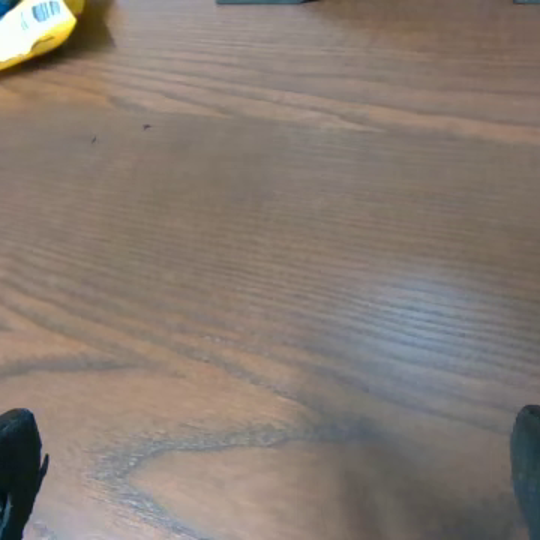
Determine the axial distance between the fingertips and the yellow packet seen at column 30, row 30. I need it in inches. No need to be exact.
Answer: Approx. 13 in
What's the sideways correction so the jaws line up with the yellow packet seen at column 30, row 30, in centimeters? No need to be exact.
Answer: Left 18 cm
